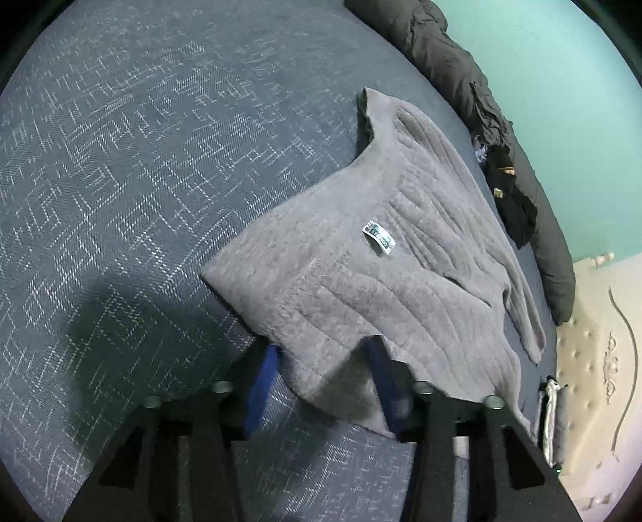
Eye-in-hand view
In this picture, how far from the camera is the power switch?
I'd need a view that shows the power switch, and this one doesn't.
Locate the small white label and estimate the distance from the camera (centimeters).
(x=379, y=238), 15.8 cm
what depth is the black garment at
The camera is 56.3 cm from the black garment.
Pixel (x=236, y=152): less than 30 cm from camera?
Yes
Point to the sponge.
I don't see a sponge.
